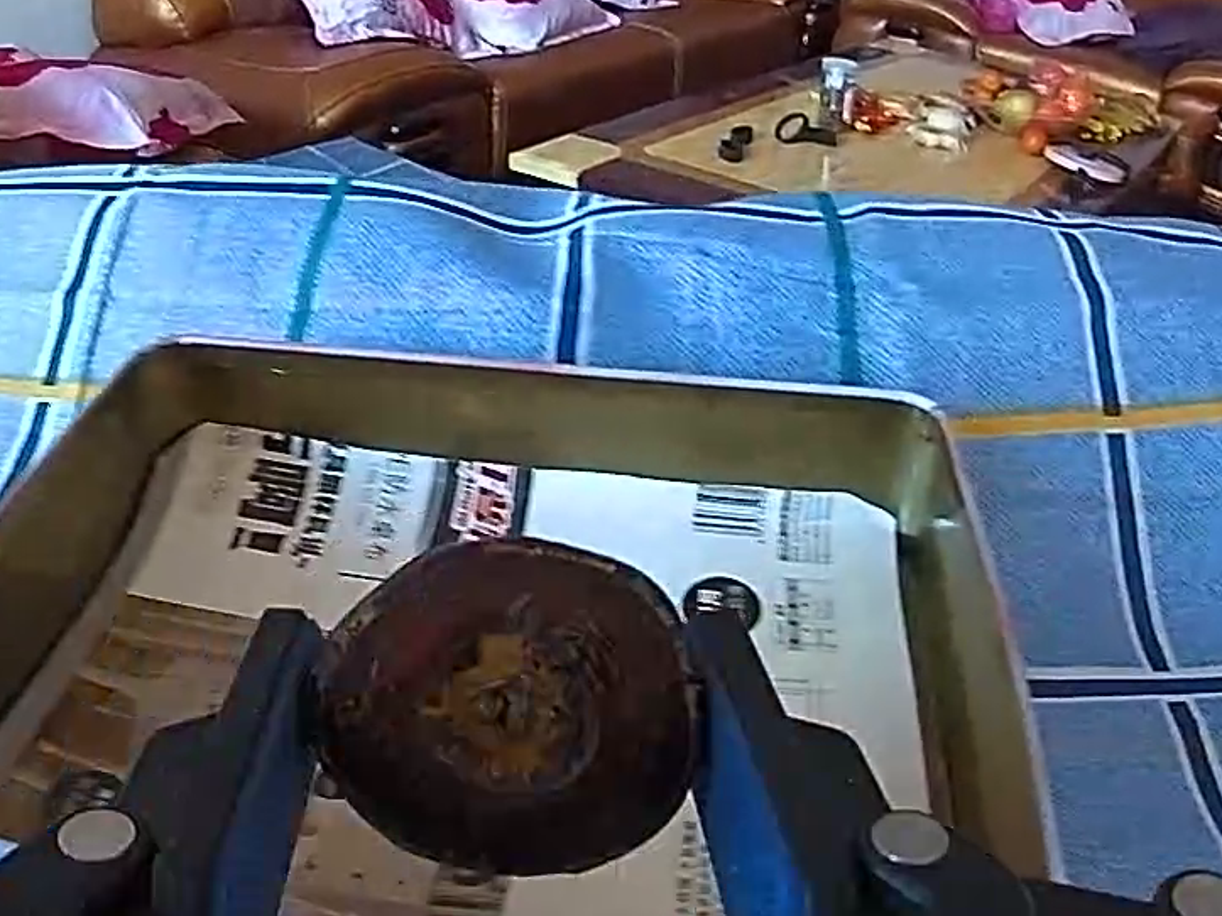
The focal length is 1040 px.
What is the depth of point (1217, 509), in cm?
23.4
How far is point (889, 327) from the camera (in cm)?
27.7
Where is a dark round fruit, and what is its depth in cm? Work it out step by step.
Position in the image: (502, 695)
Edges: (321, 706), (695, 706)
Size in the image = 695 - 321 = 374 px
True size: about 3.9 cm
Depth = focal length * true size / size in the image = 1040 * 3.9 / 374 = 10.8 cm
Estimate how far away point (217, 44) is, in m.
2.133
